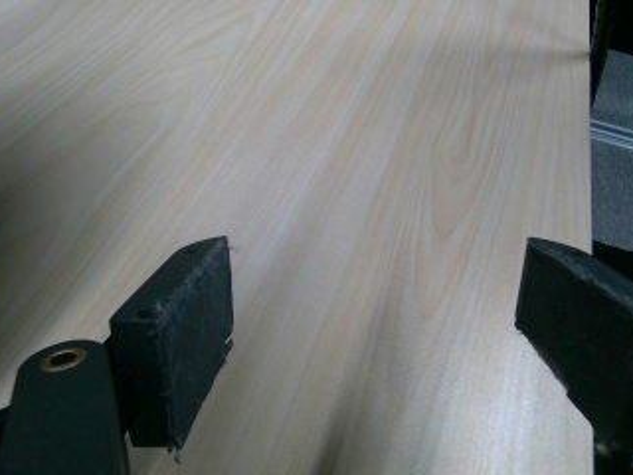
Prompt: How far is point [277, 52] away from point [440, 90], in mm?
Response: approx. 108 mm

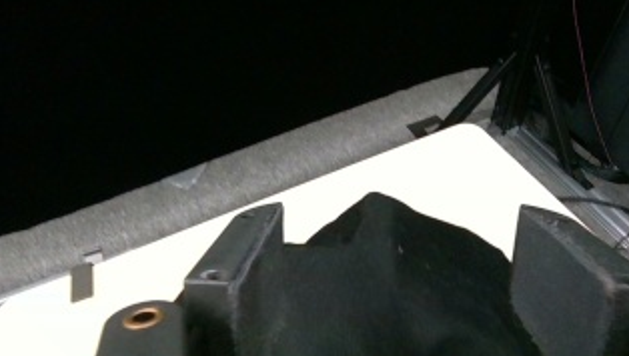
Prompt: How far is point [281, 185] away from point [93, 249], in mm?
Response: approx. 558 mm

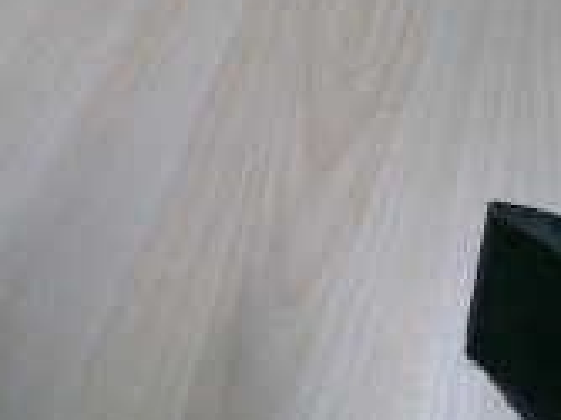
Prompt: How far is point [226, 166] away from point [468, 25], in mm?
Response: approx. 105 mm

